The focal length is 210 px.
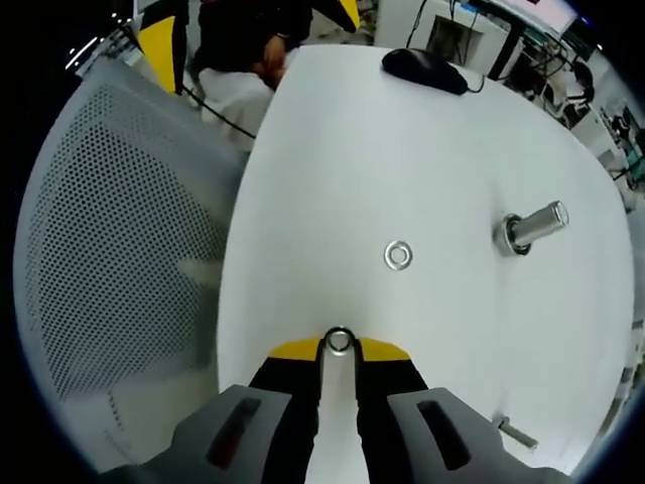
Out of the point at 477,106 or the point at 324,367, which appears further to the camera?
the point at 477,106

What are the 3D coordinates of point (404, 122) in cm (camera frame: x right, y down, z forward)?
(6.8, -11.4, 16.4)

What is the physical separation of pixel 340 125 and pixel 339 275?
127mm

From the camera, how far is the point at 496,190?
0.15m

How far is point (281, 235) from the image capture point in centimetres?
14.3

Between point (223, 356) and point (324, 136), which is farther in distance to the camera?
point (324, 136)

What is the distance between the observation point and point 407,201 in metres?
0.14

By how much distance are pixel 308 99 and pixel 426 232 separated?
0.17 m

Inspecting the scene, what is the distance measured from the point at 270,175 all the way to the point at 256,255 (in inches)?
2.46

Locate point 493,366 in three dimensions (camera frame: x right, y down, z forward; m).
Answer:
(0.128, 0.094, 0.112)

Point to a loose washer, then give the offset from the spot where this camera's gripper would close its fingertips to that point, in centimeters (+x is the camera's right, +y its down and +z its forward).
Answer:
(399, 253), offset (4.2, -5.7, 1.1)

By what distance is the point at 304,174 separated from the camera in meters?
0.15

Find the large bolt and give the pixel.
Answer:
(531,228)

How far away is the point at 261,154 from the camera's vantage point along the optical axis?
160mm

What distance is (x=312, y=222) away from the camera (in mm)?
144

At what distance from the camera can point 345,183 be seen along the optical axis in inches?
5.91

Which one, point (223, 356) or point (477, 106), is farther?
point (477, 106)

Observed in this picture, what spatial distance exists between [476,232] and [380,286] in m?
0.09

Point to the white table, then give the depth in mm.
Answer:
[334, 152], 157 mm

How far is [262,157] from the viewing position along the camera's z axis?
159mm
